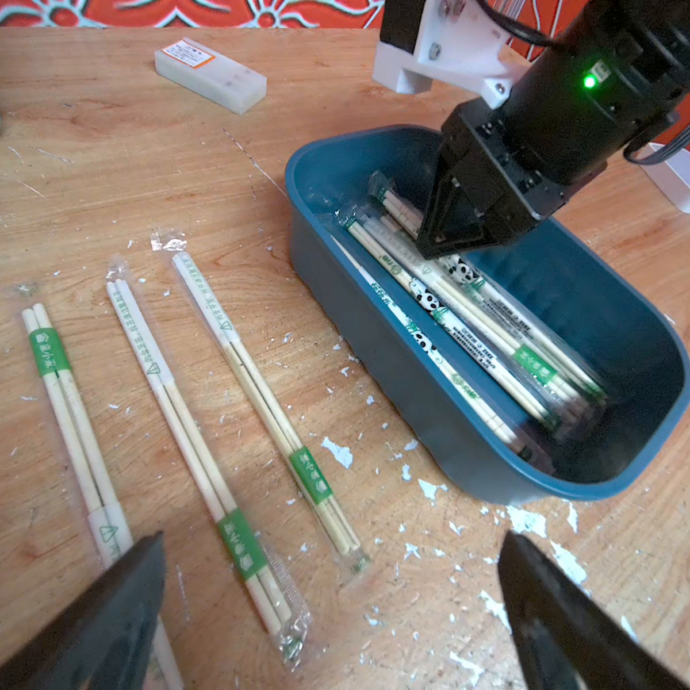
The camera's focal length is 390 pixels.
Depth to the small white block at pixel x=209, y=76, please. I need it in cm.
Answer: 36.3
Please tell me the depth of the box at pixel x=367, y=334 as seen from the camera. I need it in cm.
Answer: 22.3
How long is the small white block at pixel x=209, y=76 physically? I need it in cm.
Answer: 10.2
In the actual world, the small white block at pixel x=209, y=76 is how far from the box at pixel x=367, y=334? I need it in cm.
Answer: 30.0
